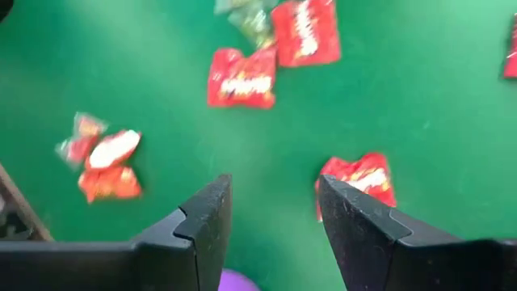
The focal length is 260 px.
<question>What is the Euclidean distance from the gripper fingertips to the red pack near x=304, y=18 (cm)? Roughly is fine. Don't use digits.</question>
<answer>twenty-six centimetres</answer>
